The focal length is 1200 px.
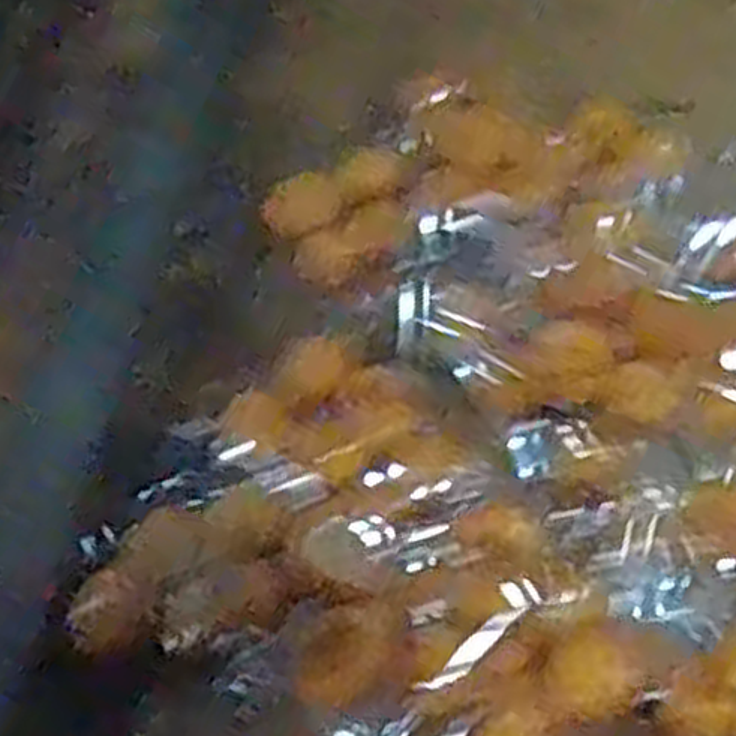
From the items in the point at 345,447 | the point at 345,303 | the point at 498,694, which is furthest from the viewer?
the point at 345,303

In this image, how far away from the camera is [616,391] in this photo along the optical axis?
2.451 ft

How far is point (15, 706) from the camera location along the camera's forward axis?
66.3 centimetres

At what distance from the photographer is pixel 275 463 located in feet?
2.315

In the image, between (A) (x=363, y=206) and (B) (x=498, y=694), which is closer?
(B) (x=498, y=694)

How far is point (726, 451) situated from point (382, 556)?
0.761ft

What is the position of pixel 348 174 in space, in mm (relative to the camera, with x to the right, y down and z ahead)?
(-14, -140, 871)

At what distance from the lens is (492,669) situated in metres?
0.650

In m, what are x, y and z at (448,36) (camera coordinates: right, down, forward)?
(0.073, -0.295, 1.069)

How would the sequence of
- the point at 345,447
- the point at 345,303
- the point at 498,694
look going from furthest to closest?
the point at 345,303 > the point at 345,447 > the point at 498,694

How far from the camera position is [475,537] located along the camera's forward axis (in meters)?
0.666

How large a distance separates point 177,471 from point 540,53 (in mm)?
587

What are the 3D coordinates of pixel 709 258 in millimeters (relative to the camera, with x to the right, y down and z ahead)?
(225, -72, 784)

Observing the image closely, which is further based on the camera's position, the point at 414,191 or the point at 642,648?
the point at 414,191

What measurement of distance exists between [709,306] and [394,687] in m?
0.318

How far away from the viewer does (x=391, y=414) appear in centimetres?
74.8

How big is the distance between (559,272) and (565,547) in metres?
0.185

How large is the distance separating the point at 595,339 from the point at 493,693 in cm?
23.5

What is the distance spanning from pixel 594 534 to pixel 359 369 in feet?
0.597

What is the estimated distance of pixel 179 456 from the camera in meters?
0.709

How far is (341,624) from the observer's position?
0.665 meters

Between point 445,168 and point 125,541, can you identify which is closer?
point 125,541

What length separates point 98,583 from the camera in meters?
0.676
